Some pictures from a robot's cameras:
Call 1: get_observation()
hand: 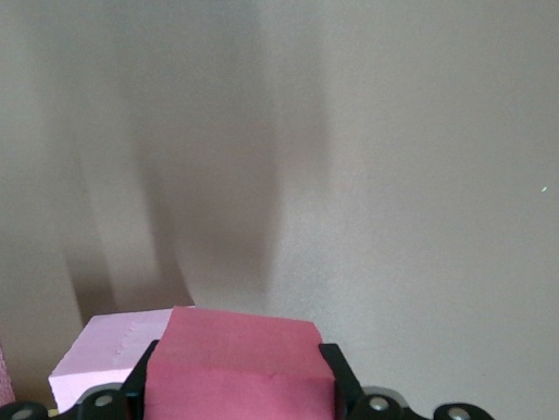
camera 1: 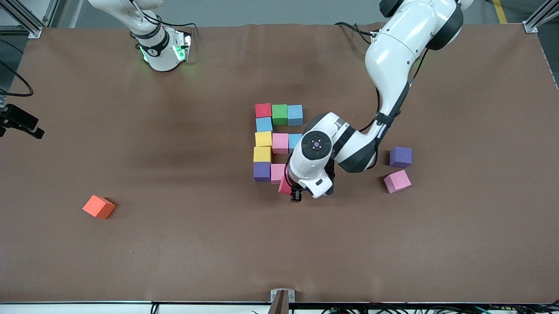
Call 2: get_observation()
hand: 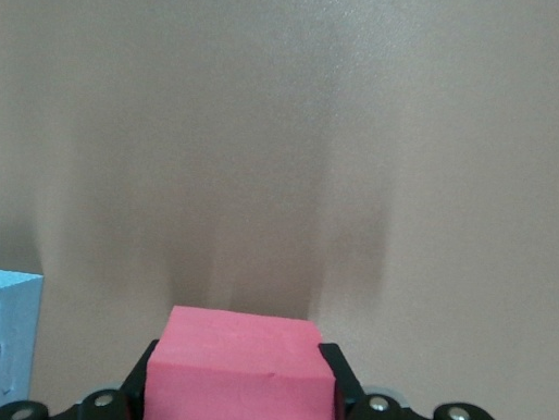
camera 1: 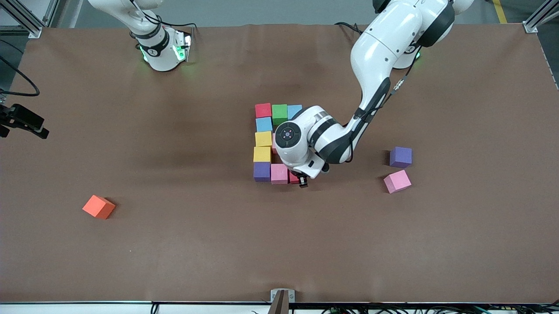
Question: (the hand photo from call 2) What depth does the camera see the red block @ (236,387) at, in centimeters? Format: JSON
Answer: {"answer_cm": 11.7}

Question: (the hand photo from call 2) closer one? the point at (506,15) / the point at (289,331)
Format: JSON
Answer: {"answer": "point at (289,331)"}

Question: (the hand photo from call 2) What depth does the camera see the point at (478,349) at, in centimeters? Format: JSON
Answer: {"answer_cm": 19.3}

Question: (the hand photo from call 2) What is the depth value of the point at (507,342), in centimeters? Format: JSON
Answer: {"answer_cm": 19.3}

